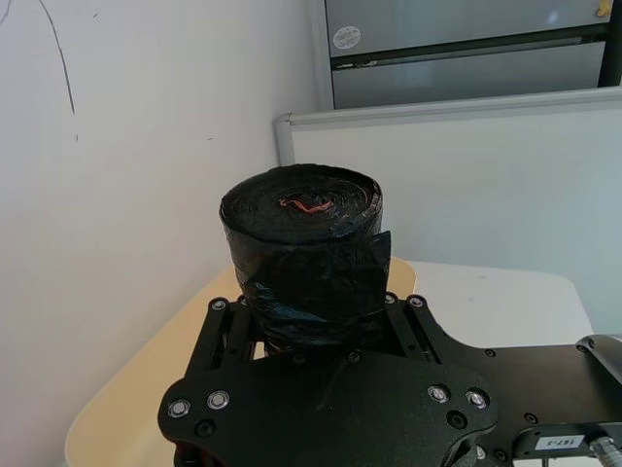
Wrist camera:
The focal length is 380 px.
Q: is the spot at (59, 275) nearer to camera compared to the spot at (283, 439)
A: No
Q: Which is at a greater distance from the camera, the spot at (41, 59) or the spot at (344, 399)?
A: spot at (41, 59)
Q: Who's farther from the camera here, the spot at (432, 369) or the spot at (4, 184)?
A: spot at (4, 184)
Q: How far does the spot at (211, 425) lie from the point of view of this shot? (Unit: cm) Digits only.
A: 10.2
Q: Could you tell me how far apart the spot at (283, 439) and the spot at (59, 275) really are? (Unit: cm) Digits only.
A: 33.9
